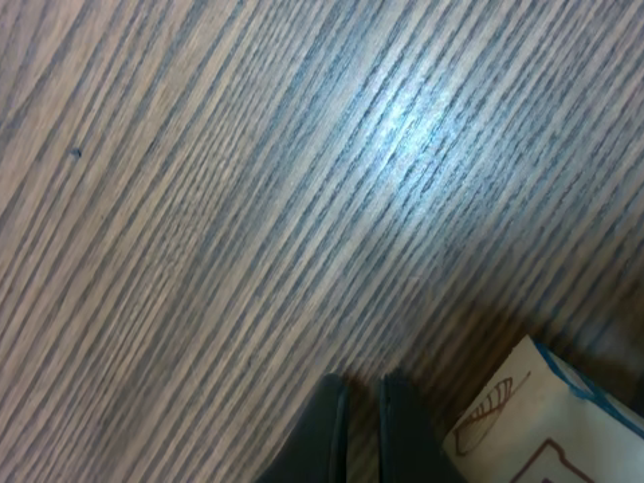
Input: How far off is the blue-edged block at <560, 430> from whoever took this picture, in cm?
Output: 6.3 centimeters.
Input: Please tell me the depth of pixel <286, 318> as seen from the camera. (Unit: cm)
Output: 10.5 centimeters.
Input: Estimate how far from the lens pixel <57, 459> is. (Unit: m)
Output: 0.126 meters.
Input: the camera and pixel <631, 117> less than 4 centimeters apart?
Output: No.
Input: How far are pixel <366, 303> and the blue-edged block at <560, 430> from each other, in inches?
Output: 1.8 inches.
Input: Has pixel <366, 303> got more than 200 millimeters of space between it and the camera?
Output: No.
